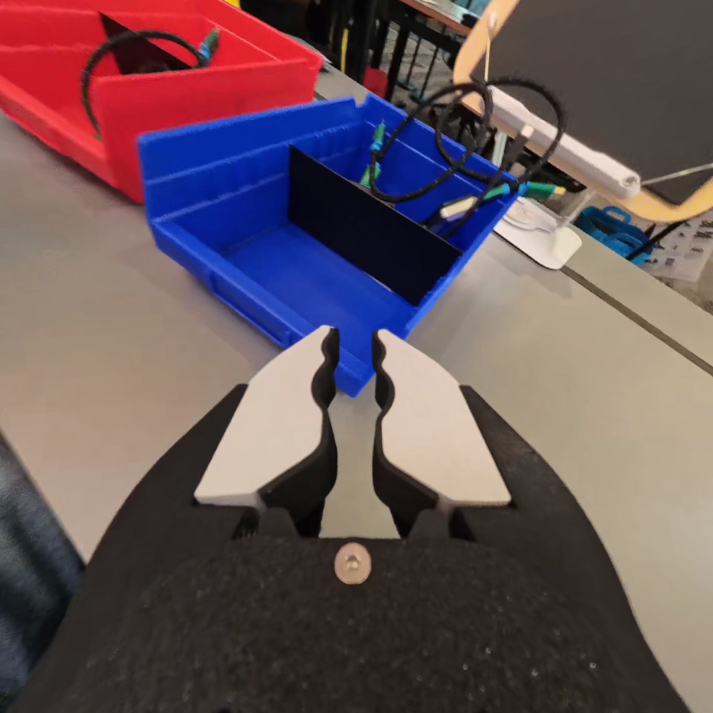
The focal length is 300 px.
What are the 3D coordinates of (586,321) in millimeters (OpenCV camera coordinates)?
(302, -47, 393)

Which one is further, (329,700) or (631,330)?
(631,330)

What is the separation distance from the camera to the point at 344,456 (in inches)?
8.59

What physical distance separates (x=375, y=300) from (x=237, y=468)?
261mm

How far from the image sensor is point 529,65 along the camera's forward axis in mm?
348

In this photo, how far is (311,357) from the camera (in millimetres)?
105

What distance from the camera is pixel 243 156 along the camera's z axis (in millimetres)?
255

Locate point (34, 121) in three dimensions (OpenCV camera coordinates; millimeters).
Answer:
(-285, -208, 265)

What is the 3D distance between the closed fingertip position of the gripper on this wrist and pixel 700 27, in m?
0.476

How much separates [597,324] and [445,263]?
0.275m

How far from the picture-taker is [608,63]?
320mm

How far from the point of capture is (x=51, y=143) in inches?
10.71

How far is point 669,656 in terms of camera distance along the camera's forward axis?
0.200 meters

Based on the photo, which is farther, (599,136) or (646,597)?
(599,136)

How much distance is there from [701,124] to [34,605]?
2.296ft

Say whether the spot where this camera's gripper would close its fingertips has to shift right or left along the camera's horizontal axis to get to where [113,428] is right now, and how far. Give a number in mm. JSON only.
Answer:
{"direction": "left", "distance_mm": 154}

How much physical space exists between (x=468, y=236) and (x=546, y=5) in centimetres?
27.0

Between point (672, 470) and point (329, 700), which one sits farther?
point (672, 470)

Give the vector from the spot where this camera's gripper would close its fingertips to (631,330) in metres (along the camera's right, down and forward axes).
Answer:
(0.377, -0.025, 0.267)

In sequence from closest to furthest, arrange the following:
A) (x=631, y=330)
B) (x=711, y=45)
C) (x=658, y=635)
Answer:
(x=658, y=635) → (x=711, y=45) → (x=631, y=330)

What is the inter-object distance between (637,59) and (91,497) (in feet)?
1.982

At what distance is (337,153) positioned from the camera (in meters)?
0.352

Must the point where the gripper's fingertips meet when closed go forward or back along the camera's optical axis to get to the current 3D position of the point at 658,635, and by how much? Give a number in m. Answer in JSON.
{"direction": "forward", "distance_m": 0.063}

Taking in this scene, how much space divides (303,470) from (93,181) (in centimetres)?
40.0

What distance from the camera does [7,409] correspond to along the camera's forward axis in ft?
0.594

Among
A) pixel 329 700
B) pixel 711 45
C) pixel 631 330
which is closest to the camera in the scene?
pixel 329 700

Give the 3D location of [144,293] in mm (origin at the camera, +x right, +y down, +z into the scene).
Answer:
(-176, -52, 248)
